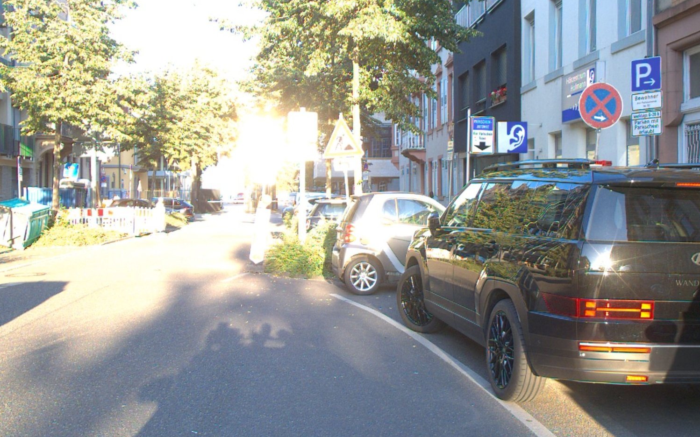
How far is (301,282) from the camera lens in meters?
13.4

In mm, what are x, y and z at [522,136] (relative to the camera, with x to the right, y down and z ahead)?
(4630, -2117, 20232)

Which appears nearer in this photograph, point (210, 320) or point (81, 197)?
point (210, 320)

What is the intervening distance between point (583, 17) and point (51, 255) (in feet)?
49.0

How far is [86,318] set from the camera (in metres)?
9.21

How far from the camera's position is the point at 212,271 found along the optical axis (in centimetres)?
1575

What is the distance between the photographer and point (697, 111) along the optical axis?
12.9 metres

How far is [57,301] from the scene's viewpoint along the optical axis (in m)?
10.6

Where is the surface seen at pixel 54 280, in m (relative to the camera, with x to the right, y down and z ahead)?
(-5.38, 1.08, 13.79)

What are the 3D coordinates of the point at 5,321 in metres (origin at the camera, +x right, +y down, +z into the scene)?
(-4.16, 1.18, 9.14)

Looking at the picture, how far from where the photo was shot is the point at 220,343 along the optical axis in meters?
7.62

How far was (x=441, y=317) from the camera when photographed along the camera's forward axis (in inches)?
325

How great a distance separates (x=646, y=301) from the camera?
4761mm

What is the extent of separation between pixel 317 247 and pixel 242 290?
11.5ft

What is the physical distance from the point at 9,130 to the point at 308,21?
21088 mm

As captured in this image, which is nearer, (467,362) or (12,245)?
(467,362)

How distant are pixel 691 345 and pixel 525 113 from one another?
17776 millimetres

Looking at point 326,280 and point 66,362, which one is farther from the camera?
point 326,280

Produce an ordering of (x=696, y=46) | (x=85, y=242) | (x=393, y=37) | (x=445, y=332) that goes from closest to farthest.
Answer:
(x=445, y=332) → (x=696, y=46) → (x=393, y=37) → (x=85, y=242)

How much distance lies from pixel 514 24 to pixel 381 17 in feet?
25.7

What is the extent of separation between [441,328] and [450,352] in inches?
40.9

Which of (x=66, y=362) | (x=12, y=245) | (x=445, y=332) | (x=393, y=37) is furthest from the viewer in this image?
(x=12, y=245)

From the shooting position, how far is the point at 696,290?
4717 mm
